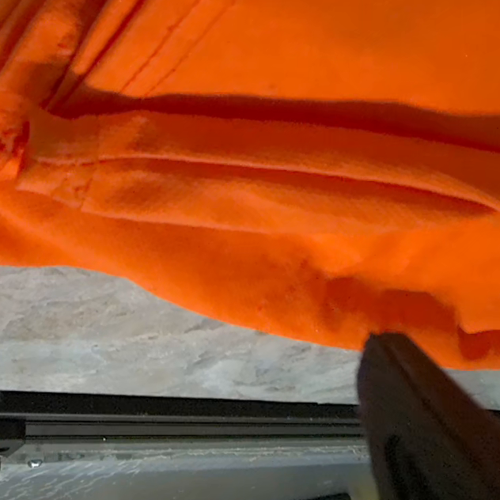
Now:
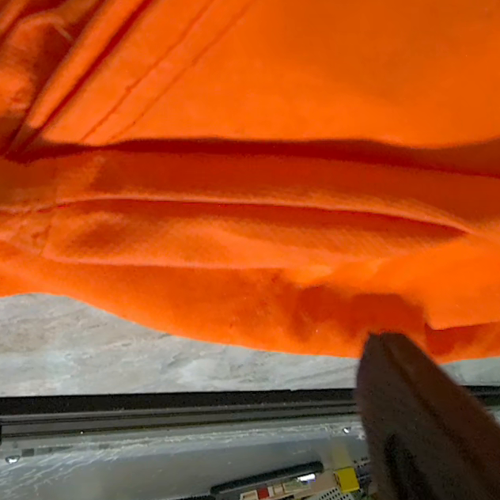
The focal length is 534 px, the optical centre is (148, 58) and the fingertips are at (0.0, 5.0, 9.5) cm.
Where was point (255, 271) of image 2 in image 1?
[284, 247]
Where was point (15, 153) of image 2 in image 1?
[58, 106]
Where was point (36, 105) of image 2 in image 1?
[81, 50]
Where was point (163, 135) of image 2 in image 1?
[200, 90]
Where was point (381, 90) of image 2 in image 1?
[412, 42]
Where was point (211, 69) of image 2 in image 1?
[250, 8]
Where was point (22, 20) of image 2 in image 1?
out of view
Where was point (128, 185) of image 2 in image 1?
[165, 145]
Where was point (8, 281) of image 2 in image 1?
[43, 249]
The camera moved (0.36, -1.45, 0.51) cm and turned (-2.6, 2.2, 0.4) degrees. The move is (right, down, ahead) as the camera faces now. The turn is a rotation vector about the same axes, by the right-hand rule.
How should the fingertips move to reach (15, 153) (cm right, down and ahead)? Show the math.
Same point in image 1: (58, 106)
Lens distortion: small
Corrected for the turn = (58, 106) rotated by (2.6, -2.2, -0.4) degrees = (37, 83)
Disparity in y = 83 - 153 = -70 px
Pixels from centre = 83 - 58 = 25 px
Depth = (focal length × move down - pixels from centre × move ahead) / disparity = (534 × (-1.45) - 25 × 0.51) / (-70) = (-774.3 - 12.75) / (-70) = -787.05 / (-70) = 11.2 cm
Right of the camera = (x - centre x) × depth / focal length = (15 - 148) × 11.2 / 534 = -2.8 cm
Down from the camera = (y - centre y) × depth / focal length = (153 - 58) × 11.2 / 534 = 2.0 cm
From the fingertips = (right, down, depth) - fingertips = (-2.8, 2.0, 11.2) - (0.0, 5.0, 9.5) = (-2.8, -3.0, 1.7) cm
Between the fingers? no
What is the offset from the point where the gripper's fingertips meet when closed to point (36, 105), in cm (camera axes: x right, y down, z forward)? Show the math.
Same point in image 1: (81, 50)
Lens distortion: small
Corrected for the turn = (81, 50) rotated by (2.6, -2.2, -0.4) degrees = (60, 26)
Disparity in y = 26 - 105 = -79 px
Pixels from centre = 26 - 58 = -32 px
Depth = (focal length × move down - pixels from centre × move ahead) / disparity = (534 × (-1.45) - (-32) × 0.51) / (-79) = (-774.3 - (-16.32)) / (-79) = -757.98 / (-79) = 9.6 cm
Right of the camera = (x - centre x) × depth / focal length = (36 - 148) × 9.6 / 534 = -2.0 cm
Down from the camera = (y - centre y) × depth / focal length = (105 - 58) × 9.6 / 534 = 0.8 cm
From the fingertips = (right, down, depth) - fingertips = (-2.0, 0.8, 9.6) - (0.0, 5.0, 9.5) = (-2.0, -4.2, 0.1) cm
Between the fingers? no
